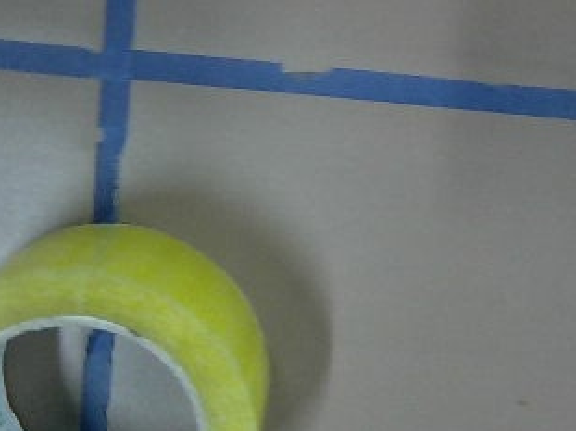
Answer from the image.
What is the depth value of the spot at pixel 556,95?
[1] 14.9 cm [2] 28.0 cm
[2]
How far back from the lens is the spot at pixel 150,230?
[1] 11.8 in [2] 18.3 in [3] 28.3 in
[1]
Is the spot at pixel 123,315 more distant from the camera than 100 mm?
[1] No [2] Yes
[2]
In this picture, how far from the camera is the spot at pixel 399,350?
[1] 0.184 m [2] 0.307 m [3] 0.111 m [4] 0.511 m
[2]
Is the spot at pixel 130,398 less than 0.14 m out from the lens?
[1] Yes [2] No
[2]
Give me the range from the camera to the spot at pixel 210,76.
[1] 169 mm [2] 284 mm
[2]
